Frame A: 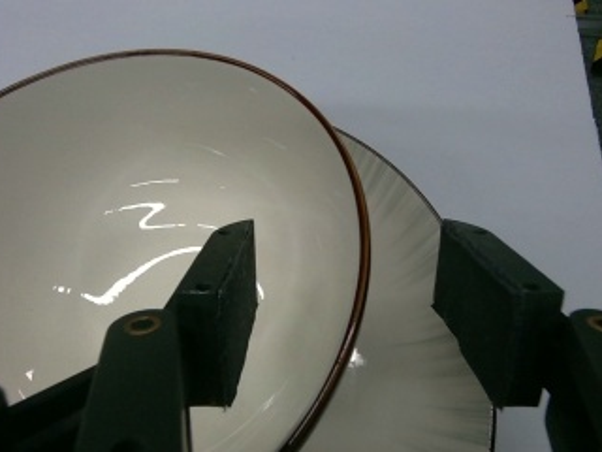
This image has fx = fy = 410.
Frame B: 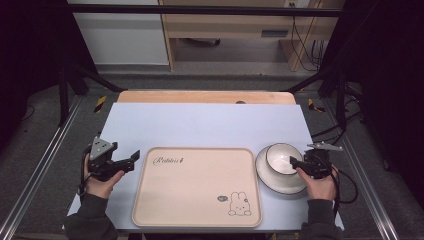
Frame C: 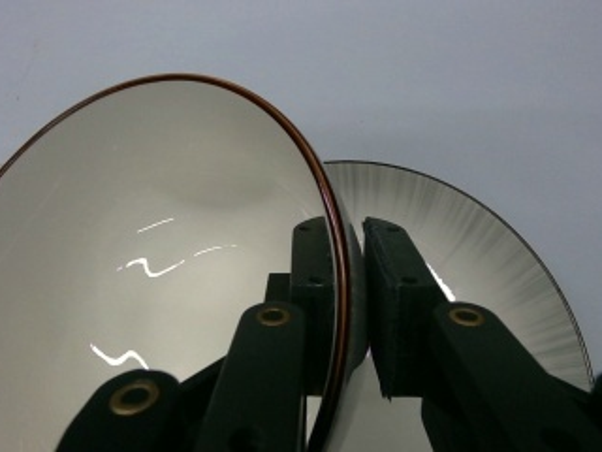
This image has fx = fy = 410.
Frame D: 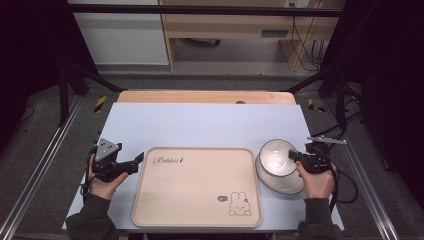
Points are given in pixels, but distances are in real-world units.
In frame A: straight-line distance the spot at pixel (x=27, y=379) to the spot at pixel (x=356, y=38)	20 cm
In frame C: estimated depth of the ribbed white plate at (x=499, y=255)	16 cm
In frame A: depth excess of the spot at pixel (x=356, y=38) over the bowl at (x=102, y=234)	7 cm
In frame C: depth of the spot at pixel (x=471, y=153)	21 cm
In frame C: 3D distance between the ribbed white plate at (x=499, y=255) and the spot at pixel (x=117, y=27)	34 cm
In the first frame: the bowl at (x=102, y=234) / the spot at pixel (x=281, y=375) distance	8 cm
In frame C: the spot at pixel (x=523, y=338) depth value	15 cm
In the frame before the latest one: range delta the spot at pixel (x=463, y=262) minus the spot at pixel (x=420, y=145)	-5 cm
